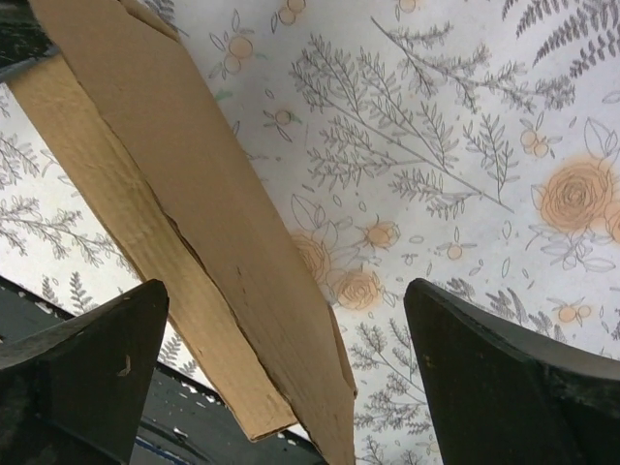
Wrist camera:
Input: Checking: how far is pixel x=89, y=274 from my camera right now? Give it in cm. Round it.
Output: 26 cm
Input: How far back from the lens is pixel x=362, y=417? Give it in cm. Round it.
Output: 29 cm
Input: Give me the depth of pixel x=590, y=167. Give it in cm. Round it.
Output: 25 cm
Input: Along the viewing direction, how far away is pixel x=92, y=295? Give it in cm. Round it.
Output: 26 cm
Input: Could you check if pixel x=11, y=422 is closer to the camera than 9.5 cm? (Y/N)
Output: Y
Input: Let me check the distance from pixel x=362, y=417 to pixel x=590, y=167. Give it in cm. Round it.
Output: 21 cm
